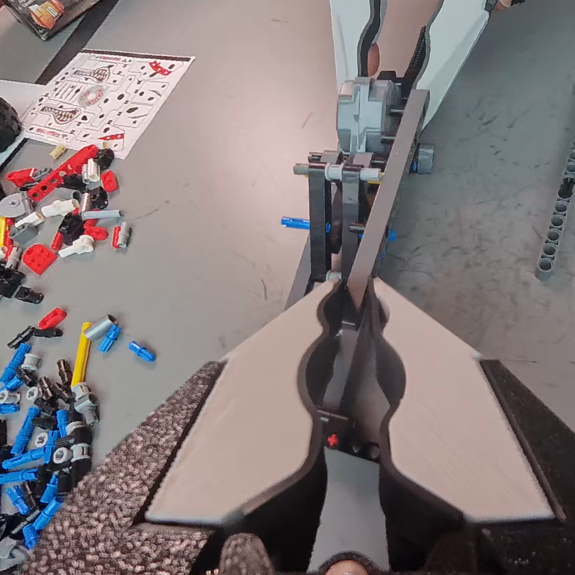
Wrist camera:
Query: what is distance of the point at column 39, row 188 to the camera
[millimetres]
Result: Around 338 mm.
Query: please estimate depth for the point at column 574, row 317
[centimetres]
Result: Around 15.4 cm.
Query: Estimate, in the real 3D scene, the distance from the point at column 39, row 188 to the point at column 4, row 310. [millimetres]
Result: Around 96 mm.
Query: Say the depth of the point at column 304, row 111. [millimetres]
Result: Around 284 mm.
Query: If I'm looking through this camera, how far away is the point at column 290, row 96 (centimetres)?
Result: Around 29.6 cm.
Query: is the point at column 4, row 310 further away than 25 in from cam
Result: No.
